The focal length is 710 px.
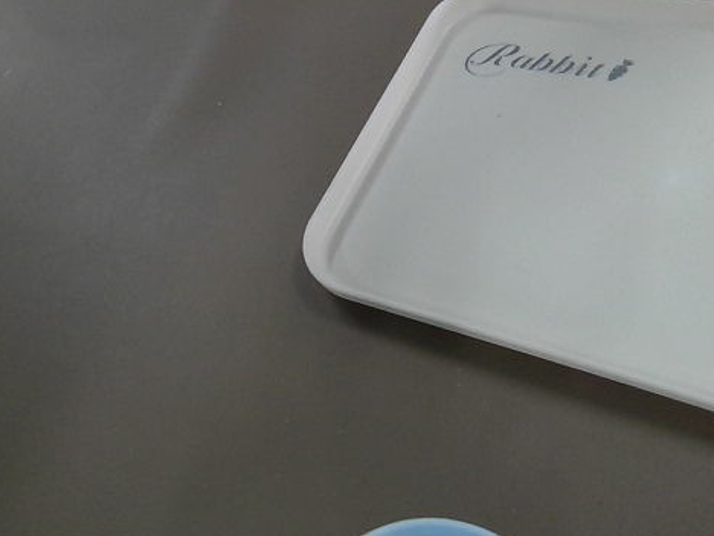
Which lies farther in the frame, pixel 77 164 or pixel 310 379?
pixel 77 164

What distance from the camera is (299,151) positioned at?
39.6 centimetres

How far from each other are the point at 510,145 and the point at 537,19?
96 mm

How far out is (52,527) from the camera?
1.000 ft

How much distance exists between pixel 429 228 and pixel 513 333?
7.0 centimetres

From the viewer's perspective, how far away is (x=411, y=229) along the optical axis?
34.8cm

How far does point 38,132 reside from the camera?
461 mm

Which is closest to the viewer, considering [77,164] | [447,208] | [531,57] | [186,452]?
[186,452]

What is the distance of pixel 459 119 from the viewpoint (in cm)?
38.0

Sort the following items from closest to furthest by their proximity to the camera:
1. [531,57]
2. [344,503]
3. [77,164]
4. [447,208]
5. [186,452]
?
[344,503] < [186,452] < [447,208] < [531,57] < [77,164]

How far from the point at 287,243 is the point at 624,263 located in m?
0.161

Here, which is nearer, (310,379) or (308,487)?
(308,487)

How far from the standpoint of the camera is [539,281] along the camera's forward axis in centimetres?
31.7

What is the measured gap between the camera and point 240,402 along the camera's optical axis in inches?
12.51

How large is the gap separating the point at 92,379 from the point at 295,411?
0.109 m

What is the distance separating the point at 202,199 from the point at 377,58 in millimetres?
135

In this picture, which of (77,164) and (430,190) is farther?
(77,164)

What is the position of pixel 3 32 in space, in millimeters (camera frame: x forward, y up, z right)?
(541, 183, -274)

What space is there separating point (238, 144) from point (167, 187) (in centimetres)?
4.8

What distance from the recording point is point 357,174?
14.57 inches

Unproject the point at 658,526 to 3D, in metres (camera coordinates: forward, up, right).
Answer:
(0.253, -0.092, 0.107)

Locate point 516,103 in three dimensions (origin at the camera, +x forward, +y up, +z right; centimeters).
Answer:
(37.8, 8.8, 8.5)

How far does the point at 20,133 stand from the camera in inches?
18.34
